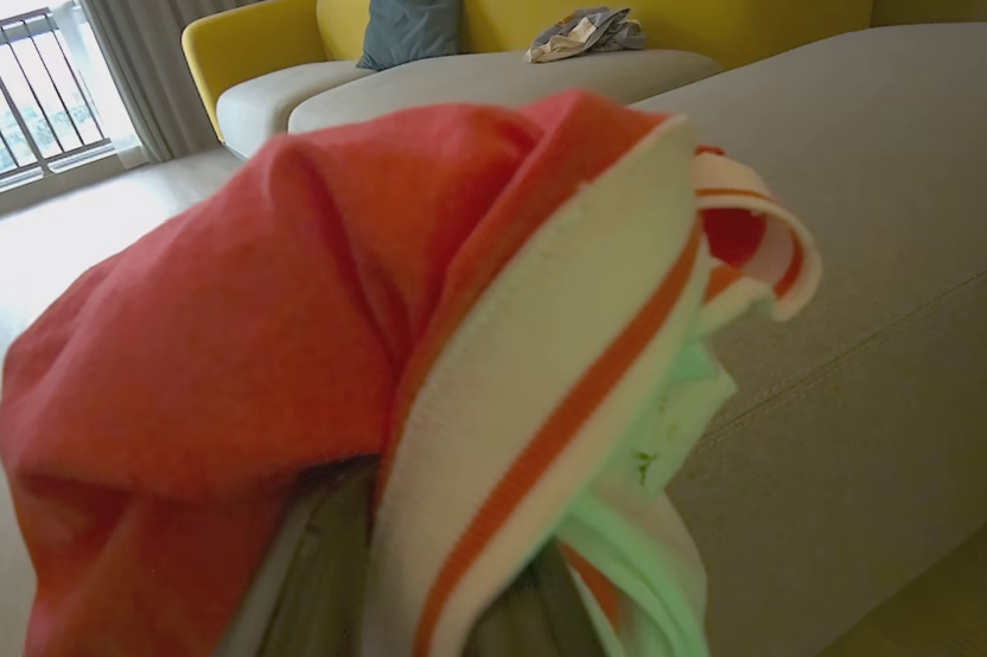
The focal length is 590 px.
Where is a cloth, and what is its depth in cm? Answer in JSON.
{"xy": [596, 30], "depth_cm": 104.4}
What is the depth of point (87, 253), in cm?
206.8
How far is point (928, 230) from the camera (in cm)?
35.5
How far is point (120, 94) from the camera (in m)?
3.148
